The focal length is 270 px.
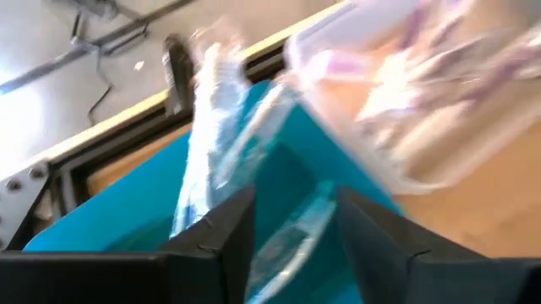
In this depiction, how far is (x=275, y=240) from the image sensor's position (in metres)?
0.189

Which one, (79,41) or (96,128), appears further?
(79,41)

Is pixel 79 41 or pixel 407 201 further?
pixel 79 41

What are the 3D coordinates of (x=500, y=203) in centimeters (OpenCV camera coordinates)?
(15.5, 3.3, 18.4)

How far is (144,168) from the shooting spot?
0.156 meters

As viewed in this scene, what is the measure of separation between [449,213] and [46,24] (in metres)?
2.179

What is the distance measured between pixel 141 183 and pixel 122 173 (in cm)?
8.7

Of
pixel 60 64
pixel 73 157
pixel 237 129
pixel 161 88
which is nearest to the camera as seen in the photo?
pixel 237 129

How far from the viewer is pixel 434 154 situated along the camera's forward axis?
19.9 cm

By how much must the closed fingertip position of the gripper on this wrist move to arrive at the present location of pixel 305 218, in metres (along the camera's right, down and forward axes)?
(0.013, 0.025, 0.080)

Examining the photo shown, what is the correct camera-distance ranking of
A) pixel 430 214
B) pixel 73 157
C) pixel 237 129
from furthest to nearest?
1. pixel 73 157
2. pixel 430 214
3. pixel 237 129

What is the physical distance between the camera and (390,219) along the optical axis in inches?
2.97

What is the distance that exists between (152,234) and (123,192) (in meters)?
0.055

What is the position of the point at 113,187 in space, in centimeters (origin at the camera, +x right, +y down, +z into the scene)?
(-9.0, 1.9, 15.4)

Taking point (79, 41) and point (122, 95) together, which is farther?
point (79, 41)

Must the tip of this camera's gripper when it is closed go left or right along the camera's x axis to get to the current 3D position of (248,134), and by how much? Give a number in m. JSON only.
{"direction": "left", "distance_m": 0.023}

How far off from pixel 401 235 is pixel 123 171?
0.752 feet

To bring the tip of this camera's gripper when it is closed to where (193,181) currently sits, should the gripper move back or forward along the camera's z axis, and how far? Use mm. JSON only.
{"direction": "forward", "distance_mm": 33}

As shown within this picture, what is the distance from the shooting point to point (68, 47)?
1510mm

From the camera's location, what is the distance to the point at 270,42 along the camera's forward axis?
237 millimetres

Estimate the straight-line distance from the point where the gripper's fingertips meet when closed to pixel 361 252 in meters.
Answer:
0.034

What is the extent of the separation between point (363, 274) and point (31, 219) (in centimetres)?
24.9

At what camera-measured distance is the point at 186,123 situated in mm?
233

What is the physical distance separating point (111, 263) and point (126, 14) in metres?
1.705

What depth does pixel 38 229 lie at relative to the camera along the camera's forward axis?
21.0 cm

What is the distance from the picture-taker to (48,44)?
1.540m

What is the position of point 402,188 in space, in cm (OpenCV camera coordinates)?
(7.0, 1.9, 14.7)
